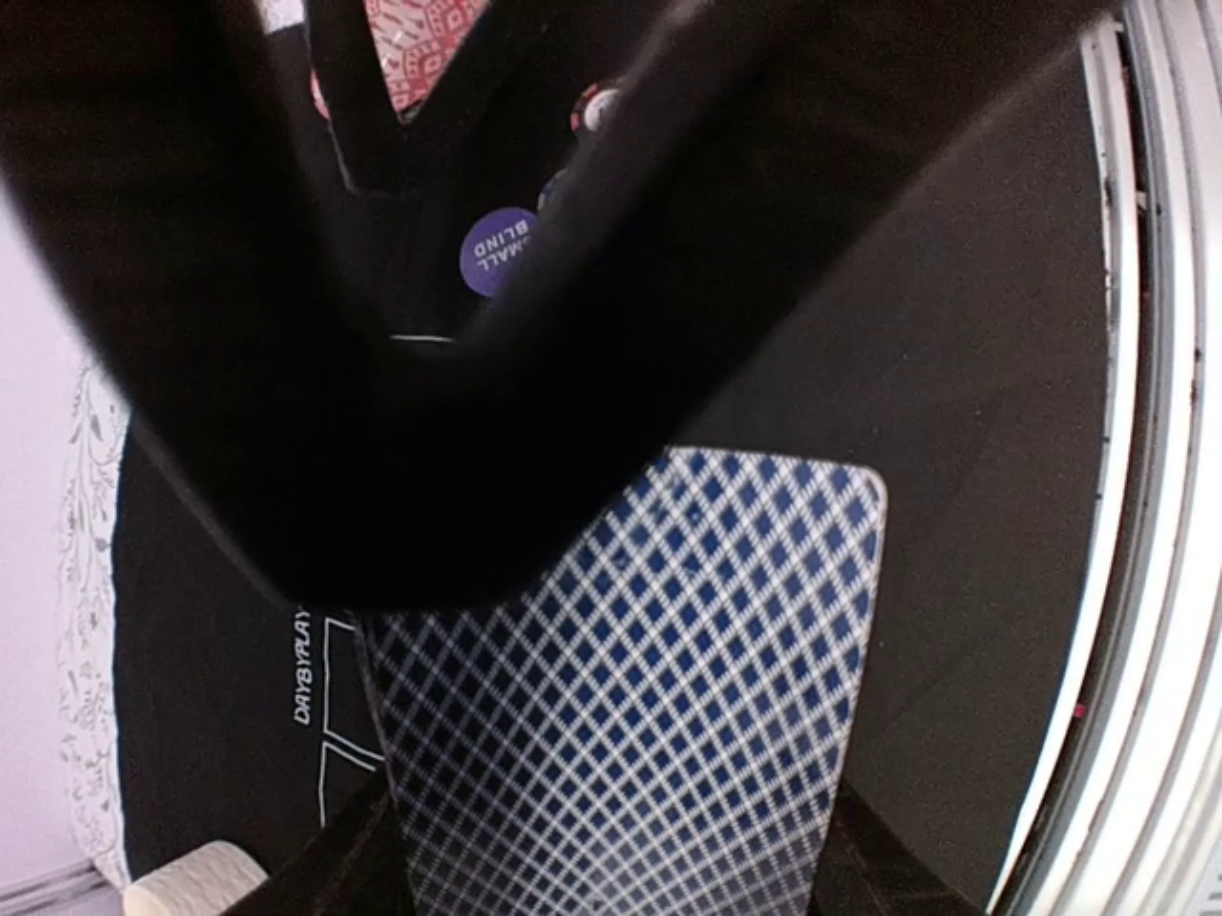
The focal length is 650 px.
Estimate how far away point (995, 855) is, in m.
0.206
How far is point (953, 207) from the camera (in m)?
0.237
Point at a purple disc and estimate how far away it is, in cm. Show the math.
Pixel: (493, 229)
Endpoints: (467, 283), (520, 208)
Size in the image = sqrt((520 - 467)**2 + (283 - 208)**2) = 92 px
Physical size ~ 4.5 cm
Distance from the camera = focal length * physical size / size in the image = 650 * 4.5 / 92 = 31.8 cm
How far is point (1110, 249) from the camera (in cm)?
21.2
